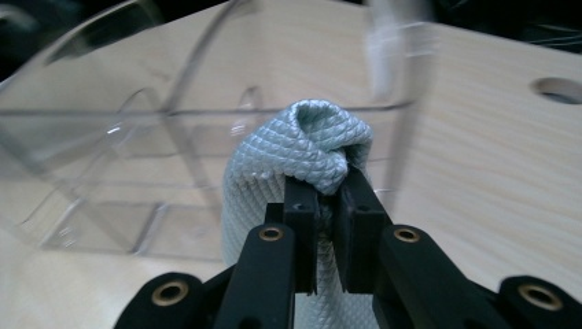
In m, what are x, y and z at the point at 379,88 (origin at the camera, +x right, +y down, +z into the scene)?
(0.097, -0.083, 0.324)

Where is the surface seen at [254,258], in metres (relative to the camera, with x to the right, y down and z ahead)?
(-0.007, 0.019, 0.061)

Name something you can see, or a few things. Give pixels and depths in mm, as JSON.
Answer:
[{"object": "cloth", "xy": [316, 140], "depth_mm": 92}]

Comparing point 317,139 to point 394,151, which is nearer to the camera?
point 317,139

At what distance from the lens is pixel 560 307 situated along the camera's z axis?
5.0 centimetres

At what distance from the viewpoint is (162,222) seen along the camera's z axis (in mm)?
225

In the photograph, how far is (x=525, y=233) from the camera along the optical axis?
190 millimetres

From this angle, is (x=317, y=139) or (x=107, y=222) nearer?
(x=317, y=139)

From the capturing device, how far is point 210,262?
19.8 centimetres

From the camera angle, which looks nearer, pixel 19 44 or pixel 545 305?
pixel 545 305

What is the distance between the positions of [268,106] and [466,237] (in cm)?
21.8

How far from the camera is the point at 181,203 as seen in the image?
9.31 inches

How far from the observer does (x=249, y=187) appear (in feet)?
0.323

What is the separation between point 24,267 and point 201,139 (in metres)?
0.163

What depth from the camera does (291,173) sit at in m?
0.089

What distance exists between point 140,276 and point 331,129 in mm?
175

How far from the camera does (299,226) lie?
2.92 inches

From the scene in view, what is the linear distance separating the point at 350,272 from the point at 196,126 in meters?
0.265
